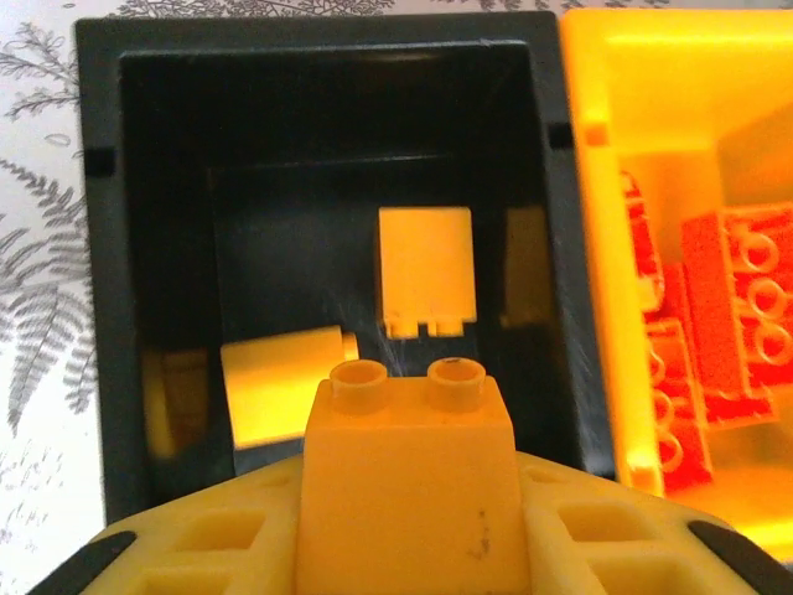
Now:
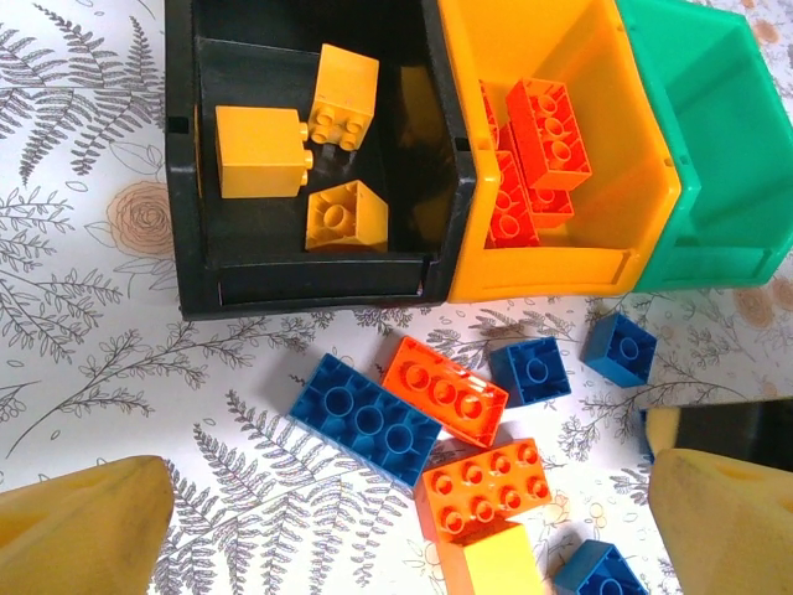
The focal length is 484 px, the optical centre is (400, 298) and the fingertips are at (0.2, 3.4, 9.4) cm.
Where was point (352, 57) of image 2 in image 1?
[430, 220]
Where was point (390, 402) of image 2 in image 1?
out of view
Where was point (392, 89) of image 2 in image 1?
[492, 242]
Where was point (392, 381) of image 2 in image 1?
out of view
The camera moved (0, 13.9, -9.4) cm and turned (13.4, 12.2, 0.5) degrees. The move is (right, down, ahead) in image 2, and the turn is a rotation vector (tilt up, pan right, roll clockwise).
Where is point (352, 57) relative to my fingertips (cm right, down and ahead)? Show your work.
In image 1: (430, 220)
Lens distortion: small
Corrected for the turn = (430, 220) rotated by (-13.4, -12.2, -0.5) degrees = (326, 334)
Parallax in y = 334 - 57 = 277 px
Pixels from centre = 334 - 298 = 36 px
Depth = (focal length * move down - pixels from centre * move ahead) / parallax = (484 * 13.9 - 36 * (-9.4)) / 277 = (6727.6 - (-338.4)) / 277 = 7066 / 277 = 25.5 cm
Right of the camera = (x - centre x) * depth / focal length = (352 - 400) * 25.5 / 484 = -2.5 cm
Down from the camera = (y - centre y) * depth / focal length = (57 - 298) * 25.5 / 484 = -12.7 cm
From the fingertips = (right, down, depth) - fingertips = (-2.5, -12.7, 25.5) - (0.2, 3.4, 9.4) = (-2.7, -16.1, 16.1) cm
Between the fingers? no
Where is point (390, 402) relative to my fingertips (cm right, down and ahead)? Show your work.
In image 1: out of view, so can't triangulate
Estimated depth ~ 22.6 cm
Right of the camera = (x - centre x) * depth / focal length = (390 - 400) * 22.6 / 484 = -0.5 cm
Down from the camera = (y - centre y) * depth / focal length = (402 - 298) * 22.6 / 484 = 4.9 cm
From the fingertips = (right, down, depth) - fingertips = (-0.5, 4.9, 22.6) - (0.2, 3.4, 9.4) = (-0.7, 1.5, 13.2) cm
Between the fingers? no
